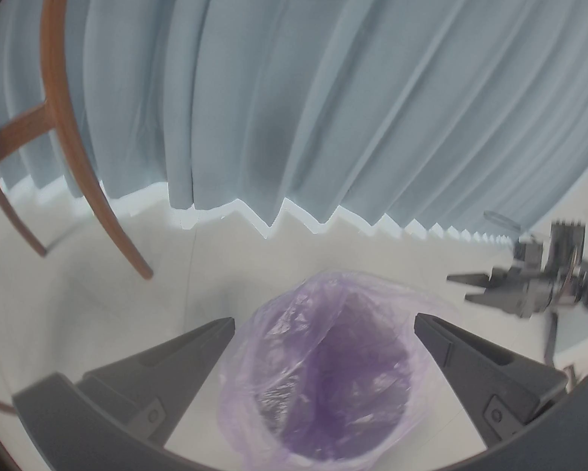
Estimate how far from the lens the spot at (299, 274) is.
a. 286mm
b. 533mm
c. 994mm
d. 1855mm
b

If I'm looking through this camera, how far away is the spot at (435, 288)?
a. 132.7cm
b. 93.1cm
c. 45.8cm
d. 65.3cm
d

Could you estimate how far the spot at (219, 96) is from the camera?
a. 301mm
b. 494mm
a

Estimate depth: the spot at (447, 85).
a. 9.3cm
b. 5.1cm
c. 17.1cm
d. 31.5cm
d

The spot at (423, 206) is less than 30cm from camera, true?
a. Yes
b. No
b

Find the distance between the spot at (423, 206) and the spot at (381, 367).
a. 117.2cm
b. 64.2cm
b

